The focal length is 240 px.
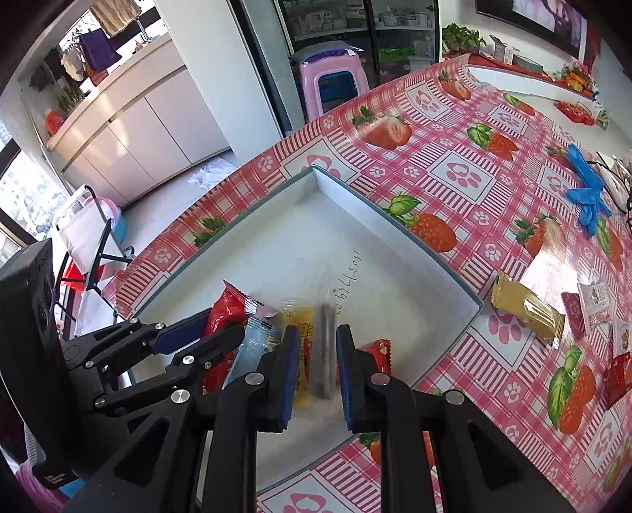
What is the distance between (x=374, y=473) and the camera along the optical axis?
0.14 meters

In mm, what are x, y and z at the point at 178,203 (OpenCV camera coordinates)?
(-796, -377, 1181)

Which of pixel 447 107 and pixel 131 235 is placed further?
pixel 131 235

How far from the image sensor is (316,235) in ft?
0.78

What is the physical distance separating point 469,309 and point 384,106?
0.29 meters

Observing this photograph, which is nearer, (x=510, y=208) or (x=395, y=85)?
(x=510, y=208)

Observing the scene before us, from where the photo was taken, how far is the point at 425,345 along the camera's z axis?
0.17 metres

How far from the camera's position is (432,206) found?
0.759ft

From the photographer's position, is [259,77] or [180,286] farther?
[259,77]

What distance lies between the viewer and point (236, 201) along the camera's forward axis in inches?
9.80

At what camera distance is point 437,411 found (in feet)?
0.21

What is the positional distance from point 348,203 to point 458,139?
0.699ft

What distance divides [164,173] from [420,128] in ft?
4.78

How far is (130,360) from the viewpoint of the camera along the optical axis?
121 mm

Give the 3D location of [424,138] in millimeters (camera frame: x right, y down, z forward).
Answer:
(148, -183, 280)

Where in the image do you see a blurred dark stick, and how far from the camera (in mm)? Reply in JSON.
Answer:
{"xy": [324, 347], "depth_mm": 171}

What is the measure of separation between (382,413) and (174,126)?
143.7 centimetres

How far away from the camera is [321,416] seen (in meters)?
0.17

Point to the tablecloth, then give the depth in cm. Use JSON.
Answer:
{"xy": [466, 173], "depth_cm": 24.3}

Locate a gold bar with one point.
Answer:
(527,310)
